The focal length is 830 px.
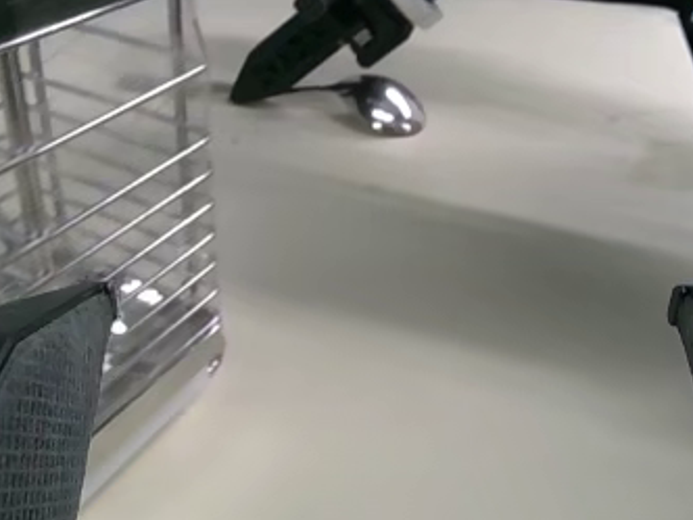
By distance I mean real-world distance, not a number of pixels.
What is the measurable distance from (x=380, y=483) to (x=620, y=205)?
0.662 feet

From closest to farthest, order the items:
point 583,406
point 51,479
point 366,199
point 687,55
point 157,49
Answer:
1. point 51,479
2. point 157,49
3. point 583,406
4. point 366,199
5. point 687,55

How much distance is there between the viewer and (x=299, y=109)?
17.38 inches

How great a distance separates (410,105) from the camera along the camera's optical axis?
42.2 cm

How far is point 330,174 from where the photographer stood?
1.262ft

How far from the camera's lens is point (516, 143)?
16.72 inches

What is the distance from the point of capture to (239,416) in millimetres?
252

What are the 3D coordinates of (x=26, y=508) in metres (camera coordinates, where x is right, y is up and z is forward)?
(-0.029, -0.022, 0.074)

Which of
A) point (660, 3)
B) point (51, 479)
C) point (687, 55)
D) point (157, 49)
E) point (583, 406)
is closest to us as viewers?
point (51, 479)

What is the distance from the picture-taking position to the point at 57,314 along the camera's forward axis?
84 mm

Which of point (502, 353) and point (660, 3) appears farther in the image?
point (660, 3)

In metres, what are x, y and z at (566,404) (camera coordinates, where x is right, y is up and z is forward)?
(0.069, -0.045, 0.263)

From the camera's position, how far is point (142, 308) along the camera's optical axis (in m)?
0.23

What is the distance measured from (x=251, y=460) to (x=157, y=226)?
2.84 inches

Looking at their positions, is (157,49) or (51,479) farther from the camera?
(157,49)

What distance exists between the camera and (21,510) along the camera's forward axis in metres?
0.07

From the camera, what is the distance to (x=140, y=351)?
231mm

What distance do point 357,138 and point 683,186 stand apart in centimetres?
15.7

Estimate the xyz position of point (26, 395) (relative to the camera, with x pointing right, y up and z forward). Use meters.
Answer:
(-0.029, -0.012, 0.074)

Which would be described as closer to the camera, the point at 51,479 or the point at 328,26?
the point at 51,479

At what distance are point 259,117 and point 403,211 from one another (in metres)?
0.11

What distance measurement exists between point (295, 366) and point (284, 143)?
0.538 feet

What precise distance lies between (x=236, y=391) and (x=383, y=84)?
21.7cm
